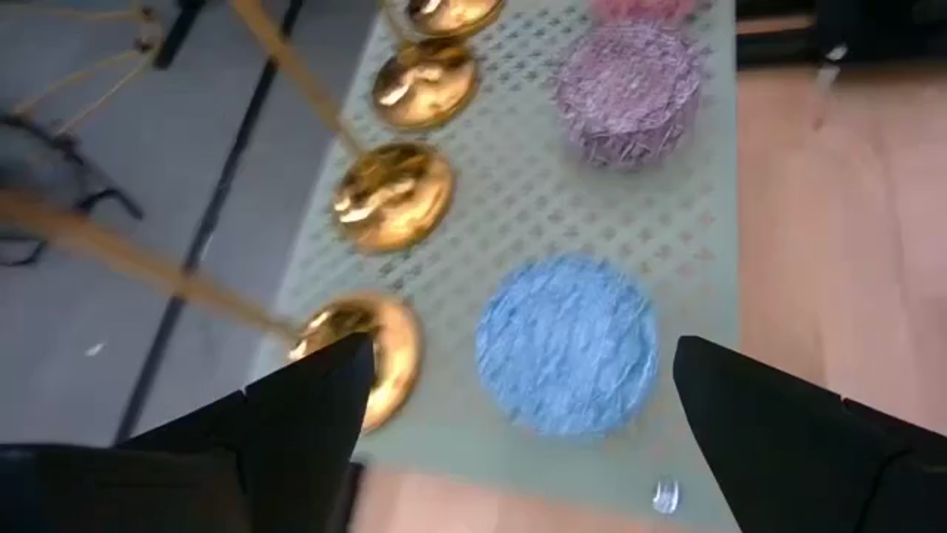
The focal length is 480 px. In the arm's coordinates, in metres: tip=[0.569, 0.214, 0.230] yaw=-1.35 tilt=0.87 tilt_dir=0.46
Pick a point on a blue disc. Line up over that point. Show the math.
Blue disc: pixel (567, 330)
Going straight down, the gripper lands at: (553, 402)
Gap right in the picture ≈ 0.007 m
Gap up in the picture ≈ 0.022 m
Picture right, in the arm's axes = (cos(yaw), sin(yaw)) = (cos(-1.35), sin(-1.35)) = (0.219, -0.976)
Picture up, in the arm's axes = (-sin(yaw), cos(yaw)) = (0.976, 0.219)
Move = gap right · picture right + gap up · picture up = 0.007 · (0.219, -0.976) + 0.022 · (0.976, 0.219) = (0.023, -0.002) m
New position = tip + move = (0.569, 0.214) + (0.023, -0.002) = (0.592, 0.212) m
Length of the move = √(0.023² + (-0.002)²) = 0.023 m
Already lined up (within 0.02 m)? 0.023 ≥ 0.02, so no
